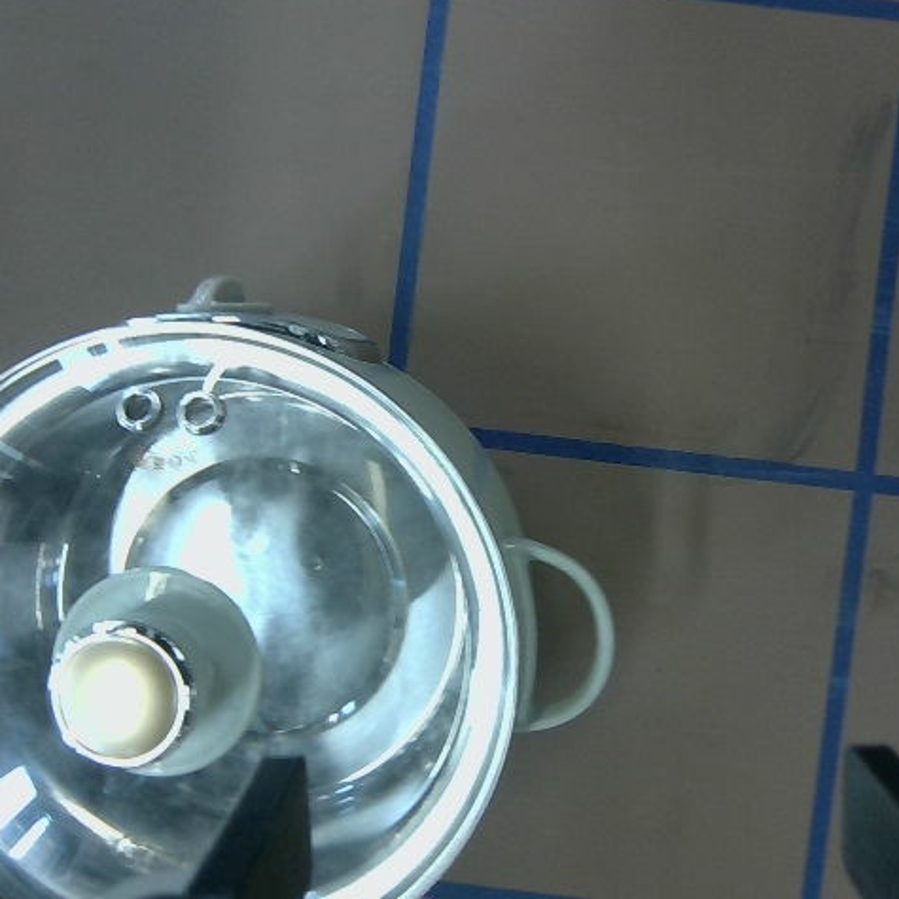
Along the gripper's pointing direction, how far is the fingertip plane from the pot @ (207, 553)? 21.7 cm.
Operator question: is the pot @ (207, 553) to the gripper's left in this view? Yes.
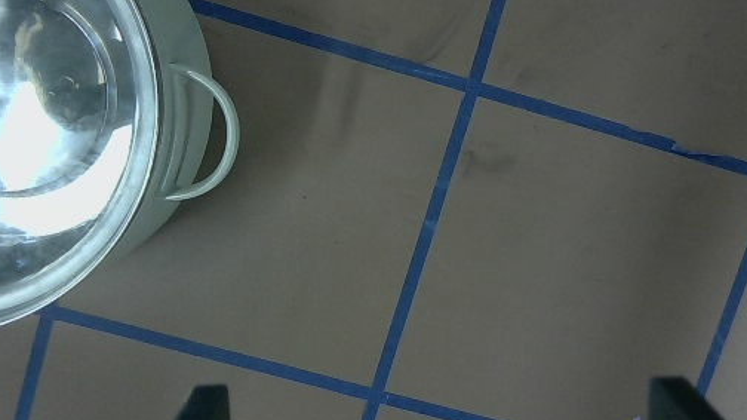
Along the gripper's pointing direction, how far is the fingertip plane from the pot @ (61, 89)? 23.6 cm.
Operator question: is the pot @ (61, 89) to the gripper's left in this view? Yes.
